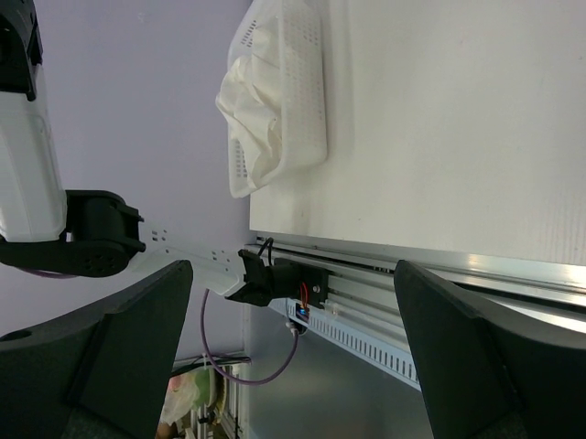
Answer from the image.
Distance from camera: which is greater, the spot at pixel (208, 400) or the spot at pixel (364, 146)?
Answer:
the spot at pixel (208, 400)
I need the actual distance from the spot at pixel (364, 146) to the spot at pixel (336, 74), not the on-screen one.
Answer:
around 15.6 centimeters
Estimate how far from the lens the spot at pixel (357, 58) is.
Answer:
around 55.0 centimeters
